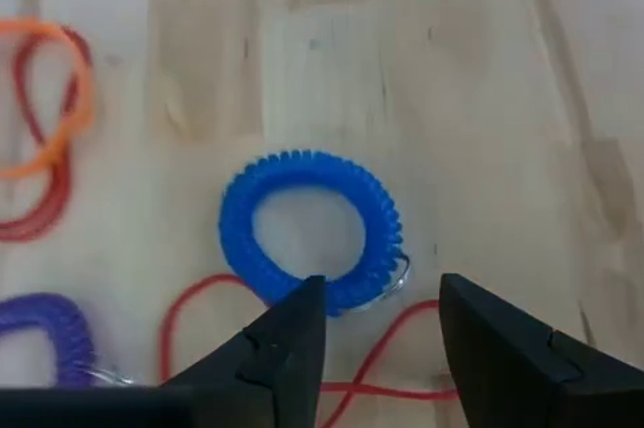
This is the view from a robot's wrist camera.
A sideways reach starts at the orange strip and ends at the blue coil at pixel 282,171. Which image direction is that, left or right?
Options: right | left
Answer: right
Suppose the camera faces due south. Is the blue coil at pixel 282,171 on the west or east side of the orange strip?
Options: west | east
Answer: west
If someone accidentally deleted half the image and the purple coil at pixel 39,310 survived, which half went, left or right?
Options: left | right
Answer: right
